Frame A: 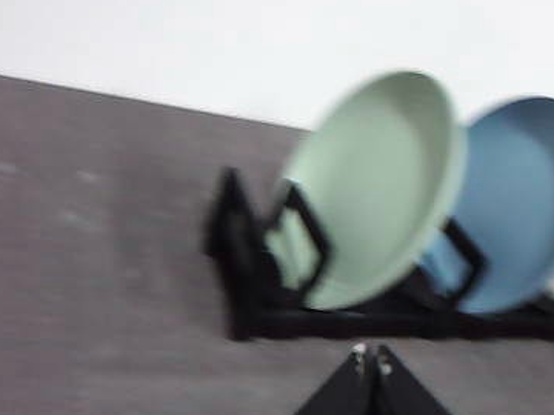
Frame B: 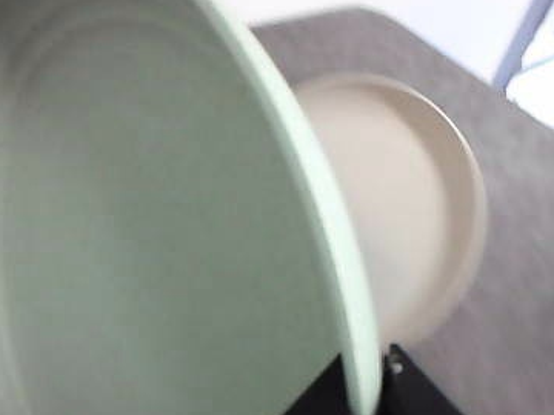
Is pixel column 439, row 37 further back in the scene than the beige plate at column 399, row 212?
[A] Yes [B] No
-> [A] Yes
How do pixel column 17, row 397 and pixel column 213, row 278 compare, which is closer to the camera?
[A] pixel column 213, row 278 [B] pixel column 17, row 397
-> [A] pixel column 213, row 278
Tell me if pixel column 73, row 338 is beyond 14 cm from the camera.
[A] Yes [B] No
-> [A] Yes
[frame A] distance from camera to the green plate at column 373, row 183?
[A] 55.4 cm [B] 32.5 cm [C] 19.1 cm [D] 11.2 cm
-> [A] 55.4 cm
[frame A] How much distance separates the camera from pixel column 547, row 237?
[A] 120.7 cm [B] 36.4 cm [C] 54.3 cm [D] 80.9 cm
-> [C] 54.3 cm
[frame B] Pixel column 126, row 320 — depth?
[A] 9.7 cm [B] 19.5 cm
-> [B] 19.5 cm
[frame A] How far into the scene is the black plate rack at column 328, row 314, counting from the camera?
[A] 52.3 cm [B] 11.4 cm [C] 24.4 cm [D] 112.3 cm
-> [A] 52.3 cm
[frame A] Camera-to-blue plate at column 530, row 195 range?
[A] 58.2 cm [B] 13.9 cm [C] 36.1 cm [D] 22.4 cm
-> [A] 58.2 cm
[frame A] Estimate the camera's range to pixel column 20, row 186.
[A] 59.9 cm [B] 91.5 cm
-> [A] 59.9 cm
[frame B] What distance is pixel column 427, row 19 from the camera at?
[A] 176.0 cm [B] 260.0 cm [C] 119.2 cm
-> [C] 119.2 cm
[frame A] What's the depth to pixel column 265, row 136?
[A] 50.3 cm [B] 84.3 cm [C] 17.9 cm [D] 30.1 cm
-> [B] 84.3 cm
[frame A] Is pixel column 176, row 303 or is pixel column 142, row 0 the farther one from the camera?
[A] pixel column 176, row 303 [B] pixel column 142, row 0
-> [B] pixel column 142, row 0
